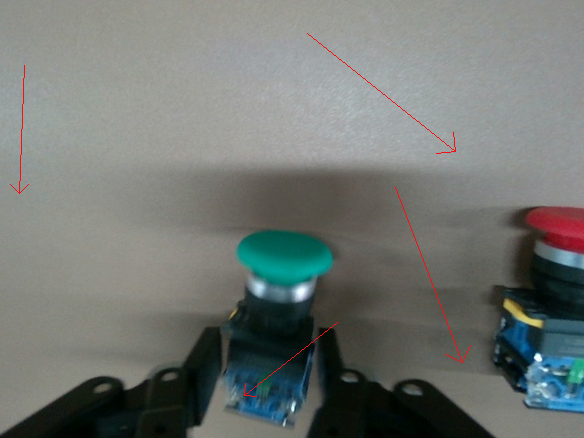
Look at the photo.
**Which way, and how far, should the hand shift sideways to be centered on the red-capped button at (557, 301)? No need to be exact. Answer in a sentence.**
For the fingers to line up with the red-capped button at (557, 301), the hand should shift 11 centimeters to the right.

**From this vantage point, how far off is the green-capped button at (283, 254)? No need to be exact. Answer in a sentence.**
The green-capped button at (283, 254) lies at roughly 14 centimeters from the camera.

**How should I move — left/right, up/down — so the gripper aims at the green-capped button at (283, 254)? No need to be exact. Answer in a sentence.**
The sideways and vertical offset from the gripper's axis to the green-capped button at (283, 254) is 1 centimeter to the right and 5 centimeters up.

